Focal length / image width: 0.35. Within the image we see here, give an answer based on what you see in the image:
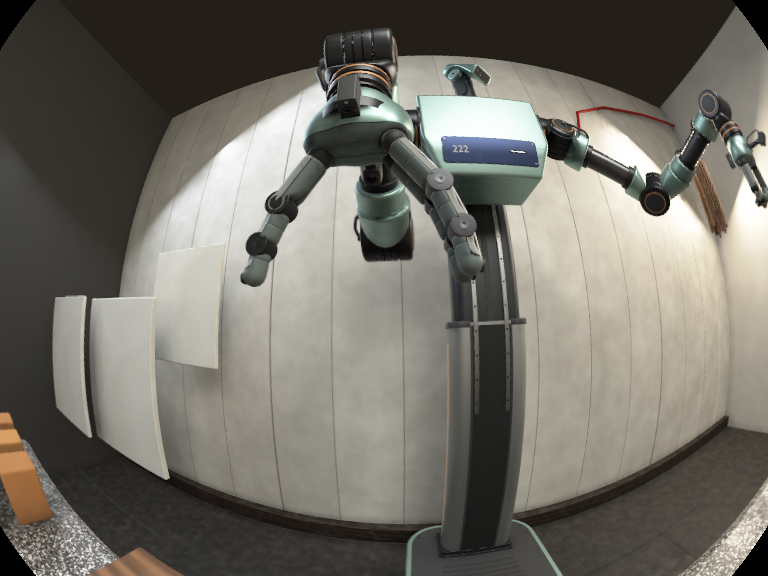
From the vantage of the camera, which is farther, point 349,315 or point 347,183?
point 347,183

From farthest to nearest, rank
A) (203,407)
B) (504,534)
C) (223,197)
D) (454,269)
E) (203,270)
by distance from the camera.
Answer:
(223,197), (203,407), (203,270), (504,534), (454,269)

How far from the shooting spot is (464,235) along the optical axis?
15.3 cm

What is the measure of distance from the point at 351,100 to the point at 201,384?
1.407 meters

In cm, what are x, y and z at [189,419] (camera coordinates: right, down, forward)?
(-101.1, 68.3, 104.6)

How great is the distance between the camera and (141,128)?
4.052ft

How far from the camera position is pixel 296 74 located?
1410 mm

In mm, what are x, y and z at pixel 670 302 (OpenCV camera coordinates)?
(1586, 80, 904)

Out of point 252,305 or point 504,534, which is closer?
point 504,534

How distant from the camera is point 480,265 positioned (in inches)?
5.98

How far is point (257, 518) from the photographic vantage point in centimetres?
87.6

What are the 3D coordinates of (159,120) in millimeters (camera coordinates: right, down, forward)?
(-1857, -1385, 1396)

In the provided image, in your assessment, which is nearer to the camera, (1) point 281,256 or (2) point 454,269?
(2) point 454,269

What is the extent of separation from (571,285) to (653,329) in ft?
2.027

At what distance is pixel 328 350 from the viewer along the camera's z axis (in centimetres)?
105.0

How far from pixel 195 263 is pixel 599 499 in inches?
85.54

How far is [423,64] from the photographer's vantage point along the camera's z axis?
1317mm

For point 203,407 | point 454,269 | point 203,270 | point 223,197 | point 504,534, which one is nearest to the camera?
point 454,269

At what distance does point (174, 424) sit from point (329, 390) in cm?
99.1

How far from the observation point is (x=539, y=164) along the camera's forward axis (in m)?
0.510

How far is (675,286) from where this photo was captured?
91.3 cm

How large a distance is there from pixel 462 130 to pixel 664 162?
6.511 ft

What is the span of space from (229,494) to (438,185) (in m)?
1.607
